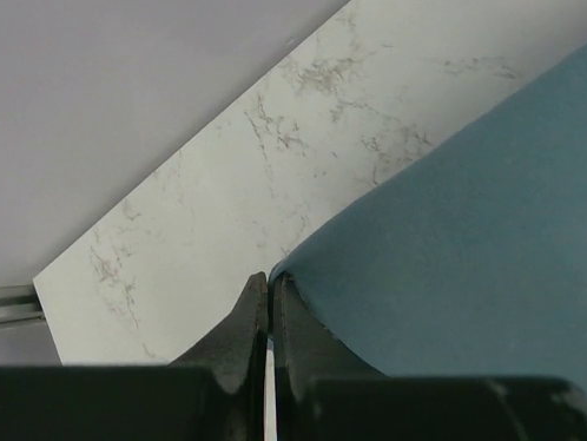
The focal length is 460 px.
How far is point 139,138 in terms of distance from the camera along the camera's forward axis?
313 millimetres

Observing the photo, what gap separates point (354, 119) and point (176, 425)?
26.6 cm

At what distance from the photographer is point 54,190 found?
0.317 meters

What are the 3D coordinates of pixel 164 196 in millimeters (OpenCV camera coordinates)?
(-98, -18, 347)

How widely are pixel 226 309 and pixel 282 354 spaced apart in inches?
9.40

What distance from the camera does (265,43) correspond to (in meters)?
0.289

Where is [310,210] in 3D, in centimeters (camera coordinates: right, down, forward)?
(1.1, -0.6, 29.4)

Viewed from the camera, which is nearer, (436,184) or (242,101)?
(436,184)

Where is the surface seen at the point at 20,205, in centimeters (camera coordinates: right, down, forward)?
(-19.0, -1.0, 31.3)

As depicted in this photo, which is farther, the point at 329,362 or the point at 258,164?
the point at 258,164

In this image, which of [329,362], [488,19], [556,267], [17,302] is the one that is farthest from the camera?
[17,302]

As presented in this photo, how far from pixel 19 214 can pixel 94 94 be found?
124 mm

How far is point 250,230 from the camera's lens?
312 mm

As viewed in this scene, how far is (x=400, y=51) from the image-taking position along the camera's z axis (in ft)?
0.894

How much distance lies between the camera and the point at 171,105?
29.9 centimetres

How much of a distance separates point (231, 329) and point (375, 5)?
24.6 centimetres

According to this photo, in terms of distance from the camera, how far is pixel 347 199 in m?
0.283

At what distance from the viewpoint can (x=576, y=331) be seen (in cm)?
17.8

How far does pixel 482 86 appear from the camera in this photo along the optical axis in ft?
0.827

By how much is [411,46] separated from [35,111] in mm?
213

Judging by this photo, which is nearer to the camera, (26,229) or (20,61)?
(20,61)

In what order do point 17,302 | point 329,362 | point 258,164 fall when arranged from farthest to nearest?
point 17,302 → point 258,164 → point 329,362
